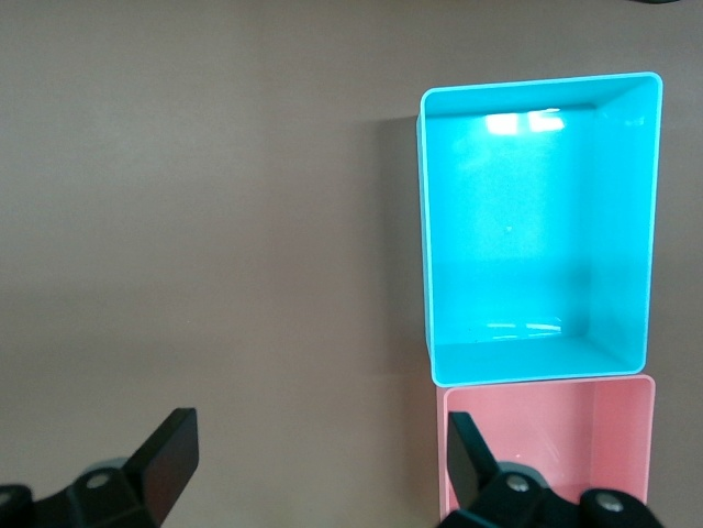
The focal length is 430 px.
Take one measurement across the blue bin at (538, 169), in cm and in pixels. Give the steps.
True span ≈ 24.2 cm
Edges: (422, 235), (652, 225)
Span in pixels = √((652 - 422)² + (235 - 225)²) = 230 px
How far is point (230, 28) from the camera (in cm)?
50.2
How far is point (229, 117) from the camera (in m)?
0.521
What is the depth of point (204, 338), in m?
0.572
